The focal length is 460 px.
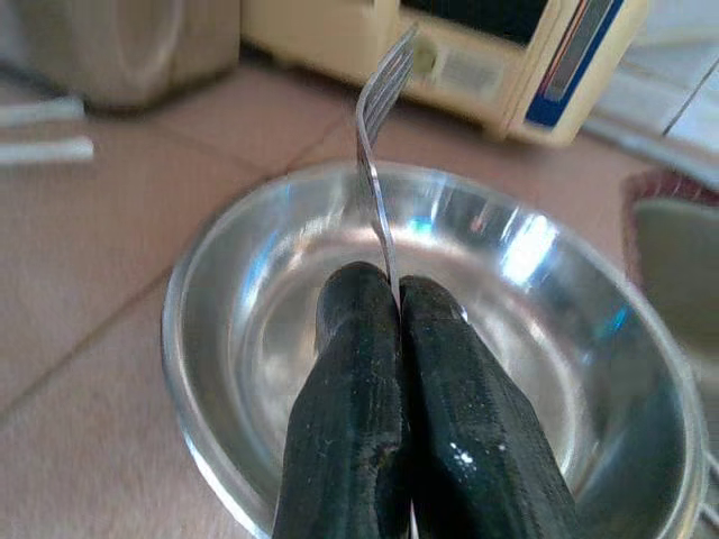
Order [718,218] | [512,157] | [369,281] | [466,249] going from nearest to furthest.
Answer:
[369,281] < [466,249] < [512,157] < [718,218]

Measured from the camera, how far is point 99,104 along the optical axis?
230mm

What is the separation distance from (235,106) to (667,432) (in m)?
0.261

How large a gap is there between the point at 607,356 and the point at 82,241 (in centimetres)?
21.1

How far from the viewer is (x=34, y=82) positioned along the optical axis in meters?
0.236

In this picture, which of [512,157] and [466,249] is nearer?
[466,249]

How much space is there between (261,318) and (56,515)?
79 mm

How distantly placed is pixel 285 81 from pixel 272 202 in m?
0.162

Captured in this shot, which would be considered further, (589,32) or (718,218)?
(718,218)

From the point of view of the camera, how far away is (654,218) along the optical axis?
344 mm

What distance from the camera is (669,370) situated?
151 mm

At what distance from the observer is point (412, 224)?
217 millimetres

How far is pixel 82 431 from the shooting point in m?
0.130

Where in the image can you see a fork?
(369, 121)

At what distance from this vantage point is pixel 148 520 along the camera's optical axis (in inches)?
4.65

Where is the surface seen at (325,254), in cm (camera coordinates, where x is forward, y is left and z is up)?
(19.2, 1.6, 0.6)

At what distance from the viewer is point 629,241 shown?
0.264 meters

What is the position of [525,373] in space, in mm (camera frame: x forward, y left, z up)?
(177, -64, -41)
